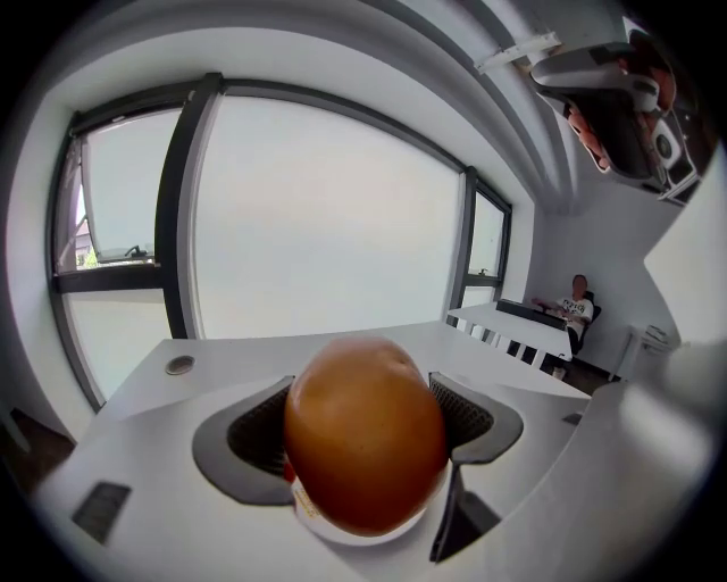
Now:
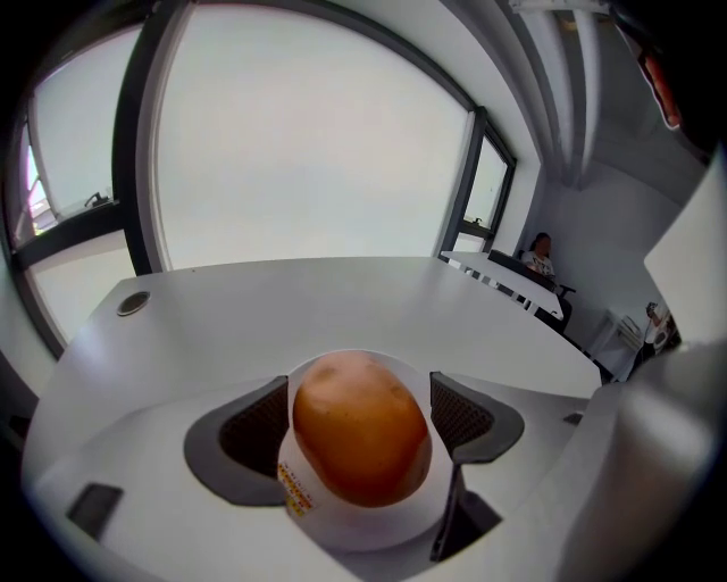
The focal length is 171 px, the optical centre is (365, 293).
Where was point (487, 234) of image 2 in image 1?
[495, 282]
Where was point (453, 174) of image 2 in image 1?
[453, 234]
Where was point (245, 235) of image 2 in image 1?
[271, 307]
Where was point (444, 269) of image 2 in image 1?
[450, 333]
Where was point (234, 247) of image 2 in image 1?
[260, 316]
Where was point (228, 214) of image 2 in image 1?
[256, 288]
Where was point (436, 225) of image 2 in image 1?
[443, 283]
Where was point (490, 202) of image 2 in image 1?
[492, 252]
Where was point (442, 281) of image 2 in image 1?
[444, 348]
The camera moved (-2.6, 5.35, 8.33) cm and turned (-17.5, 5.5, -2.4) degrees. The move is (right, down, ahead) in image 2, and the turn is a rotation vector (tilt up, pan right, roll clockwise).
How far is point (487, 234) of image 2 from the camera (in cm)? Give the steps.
Same point in image 1: (495, 282)
Lens distortion: too large to triangulate
Depth by eye ≈ 152.0 cm
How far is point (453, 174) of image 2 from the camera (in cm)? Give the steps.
Same point in image 1: (453, 234)
Lens distortion: too large to triangulate
Depth by eye ≈ 95.9 cm
